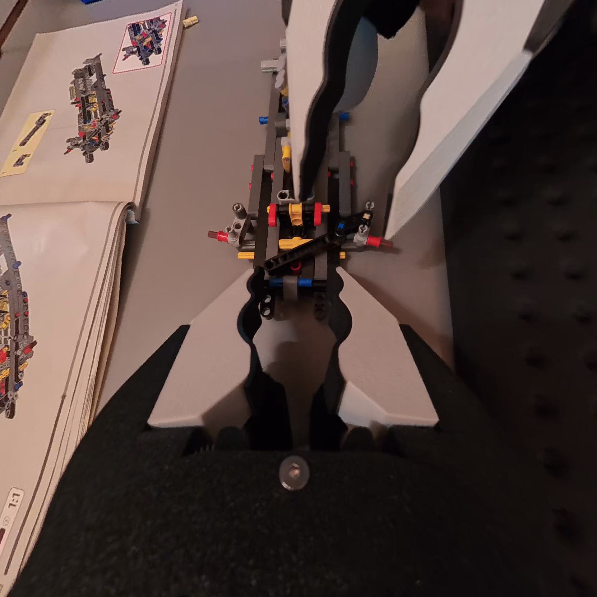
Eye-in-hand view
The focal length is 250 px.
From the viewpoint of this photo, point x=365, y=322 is 3.8 inches away.
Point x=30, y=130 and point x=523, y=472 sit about 18.2 inches from each other.
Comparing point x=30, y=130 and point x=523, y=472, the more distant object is point x=30, y=130.
